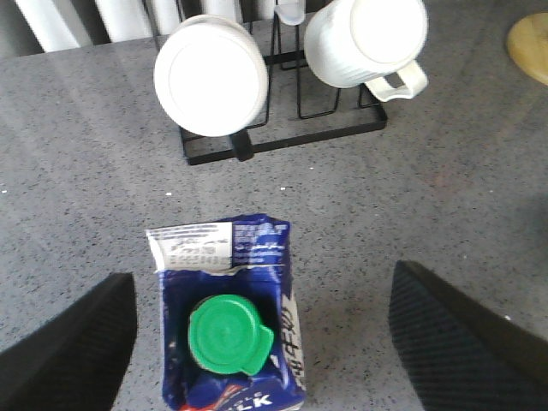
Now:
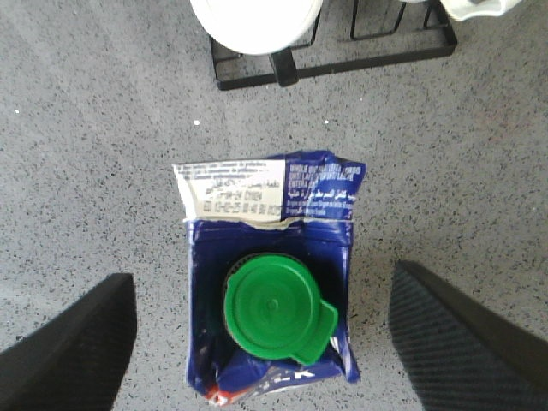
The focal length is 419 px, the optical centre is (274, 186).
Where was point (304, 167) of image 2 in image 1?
[246, 226]
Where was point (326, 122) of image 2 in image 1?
[283, 188]
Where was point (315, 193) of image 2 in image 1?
[256, 246]
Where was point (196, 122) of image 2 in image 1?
[168, 194]
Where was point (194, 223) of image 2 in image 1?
[163, 272]
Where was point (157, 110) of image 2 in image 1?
[133, 184]
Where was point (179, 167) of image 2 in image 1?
[151, 231]
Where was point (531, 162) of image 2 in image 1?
[458, 216]
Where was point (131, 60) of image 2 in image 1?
[109, 142]
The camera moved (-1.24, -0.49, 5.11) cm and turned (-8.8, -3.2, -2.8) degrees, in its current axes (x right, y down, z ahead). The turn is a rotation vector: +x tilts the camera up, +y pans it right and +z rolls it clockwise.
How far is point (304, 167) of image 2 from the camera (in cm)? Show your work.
In image 1: (246, 226)
Lens distortion: small
With the camera's turn undone = (246, 226) rotated by (8.8, 3.2, 2.8) degrees = (269, 161)
Parallax in x = 269 − 304 = -35 px
Pixels from centre = 269 − 274 = -5 px
Depth = (focal length × move right − pixels from centre × move ahead) / parallax = (419 × (-1.24) − (-5) × 5.11) / (-35) = (-519.56 − (-25.55)) / (-35) = -494.01 / (-35) = 14.1 cm
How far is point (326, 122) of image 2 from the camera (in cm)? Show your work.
In image 1: (283, 188)
Lens distortion: small
With the camera's turn undone = (283, 188) rotated by (8.8, 3.2, 2.8) degrees = (308, 124)
Parallax in x = 308 − 326 = -18 px
Pixels from centre = 308 − 274 = 34 px
Depth = (focal length × move right − pixels from centre × move ahead) / parallax = (419 × (-1.24) − 34 × 5.11) / (-18) = (-519.56 − 173.74) / (-18) = -693.3 / (-18) = 38.5 cm
